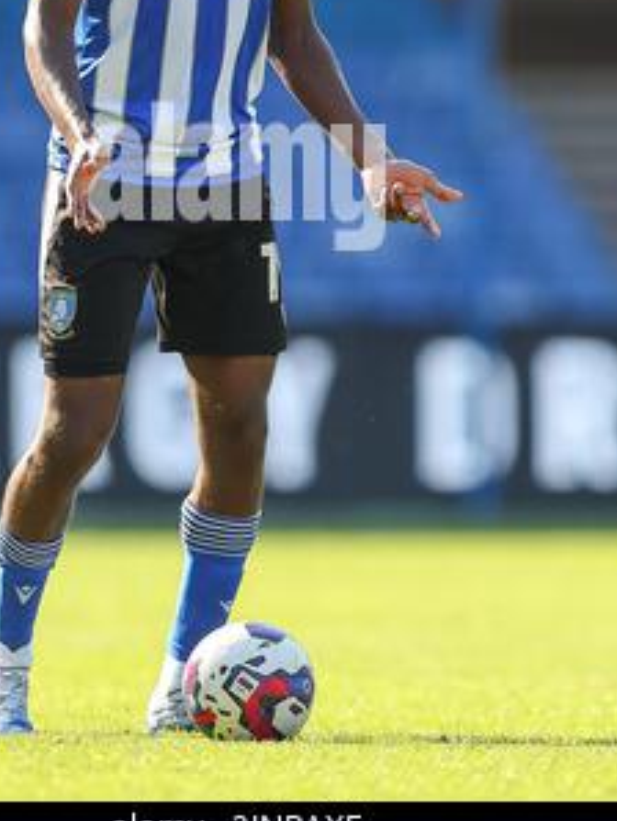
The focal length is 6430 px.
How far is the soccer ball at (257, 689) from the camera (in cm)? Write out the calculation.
Endpoints: (183, 681), (315, 681)
Real span ~ 28.1 cm
Apparent span = 315 - 183 = 132 px
Depth = focal length * real span / apparent span = 6430 * 28.1 / 132 = 1368.8 cm
